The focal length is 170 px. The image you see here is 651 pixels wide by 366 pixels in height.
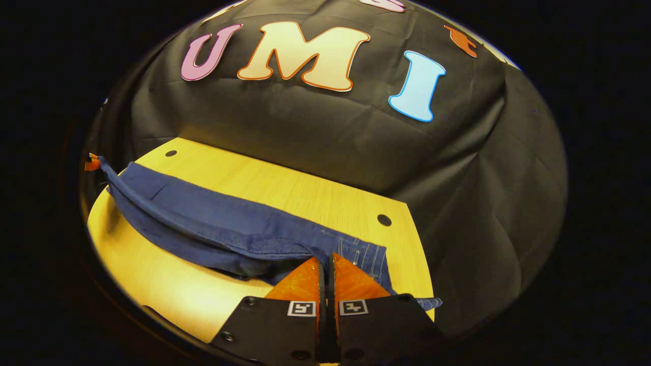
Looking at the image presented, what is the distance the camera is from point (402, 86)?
1.249 feet

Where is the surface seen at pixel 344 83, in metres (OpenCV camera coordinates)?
(0.057, -0.353, 0.396)

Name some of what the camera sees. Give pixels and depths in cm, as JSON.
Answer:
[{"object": "black cloth wall", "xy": [315, 132], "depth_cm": 50.3}, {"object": "table", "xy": [285, 190], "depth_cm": 48.9}]

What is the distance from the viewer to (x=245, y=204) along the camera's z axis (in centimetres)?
38.3

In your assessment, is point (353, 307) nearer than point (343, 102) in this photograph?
Yes

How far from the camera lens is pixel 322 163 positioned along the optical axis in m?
0.578

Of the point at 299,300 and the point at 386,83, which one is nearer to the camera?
the point at 299,300

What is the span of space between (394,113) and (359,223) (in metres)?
0.411

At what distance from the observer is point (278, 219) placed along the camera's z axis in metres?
0.380

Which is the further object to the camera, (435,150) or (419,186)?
(419,186)

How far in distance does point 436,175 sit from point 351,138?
404 mm

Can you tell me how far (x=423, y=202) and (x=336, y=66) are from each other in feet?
2.307

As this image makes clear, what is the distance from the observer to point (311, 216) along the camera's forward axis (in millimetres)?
432

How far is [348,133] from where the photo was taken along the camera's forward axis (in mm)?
501

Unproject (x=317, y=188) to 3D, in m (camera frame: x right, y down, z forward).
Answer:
(-0.027, 0.004, 0.548)

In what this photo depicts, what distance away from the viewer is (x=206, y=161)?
482 millimetres

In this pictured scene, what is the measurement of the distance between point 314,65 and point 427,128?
444 mm

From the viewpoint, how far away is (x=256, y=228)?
0.334 meters
